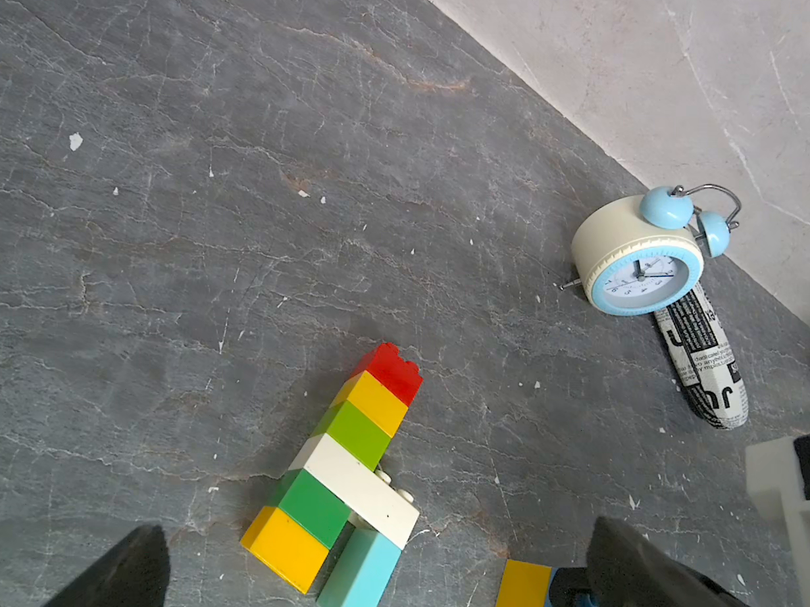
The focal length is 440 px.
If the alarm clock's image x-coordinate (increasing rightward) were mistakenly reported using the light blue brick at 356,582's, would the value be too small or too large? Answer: Too small
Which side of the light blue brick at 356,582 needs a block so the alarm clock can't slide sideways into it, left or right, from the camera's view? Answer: Right
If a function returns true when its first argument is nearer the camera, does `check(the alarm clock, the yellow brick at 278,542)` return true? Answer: No
